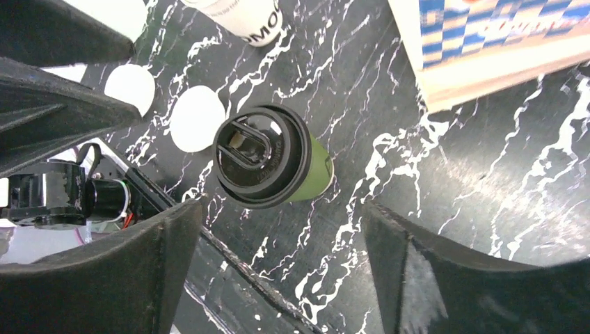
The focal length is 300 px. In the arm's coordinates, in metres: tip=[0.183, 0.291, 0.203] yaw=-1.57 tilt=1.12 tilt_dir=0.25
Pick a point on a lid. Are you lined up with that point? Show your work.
Lid: at (259, 142)
Where the gripper would land if lowered straight down: (367, 217)
Gap right in the picture ≈ -0.053 m
Gap up in the picture ≈ 0.055 m
Picture right, in the arm's axes = (cos(yaw), sin(yaw)) = (cos(-1.57), sin(-1.57)) = (0.001, -1.000)
Picture up, in the arm's axes = (-sin(yaw), cos(yaw)) = (1.000, 0.001)
Move = gap right · picture right + gap up · picture up = -0.053 · (0.001, -1.000) + 0.055 · (1.000, 0.001) = (0.055, 0.053) m
Goal = tip + move = (0.183, 0.291) + (0.055, 0.053) = (0.238, 0.344) m
Distance to move = √(0.055² + 0.053²) = 0.076 m
Lined up (within 0.02 m)? 0.076 ≥ 0.02, so no
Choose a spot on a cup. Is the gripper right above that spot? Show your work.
Cup: at (273, 166)
Where the gripper would land if lowered straight down: (367, 217)
Gap right in the picture ≈ -0.042 m
Gap up in the picture ≈ 0.036 m
Picture right, in the arm's axes = (cos(yaw), sin(yaw)) = (cos(-1.57), sin(-1.57)) = (0.001, -1.000)
Picture up, in the arm's axes = (-sin(yaw), cos(yaw)) = (1.000, 0.001)
Move = gap right · picture right + gap up · picture up = -0.042 · (0.001, -1.000) + 0.036 · (1.000, 0.001) = (0.036, 0.042) m
Goal = tip + move = (0.183, 0.291) + (0.036, 0.042) = (0.219, 0.333) m
Distance to move = √(0.036² + 0.042²) = 0.055 m
Lined up (within 0.02 m)? 0.055 ≥ 0.02, so no
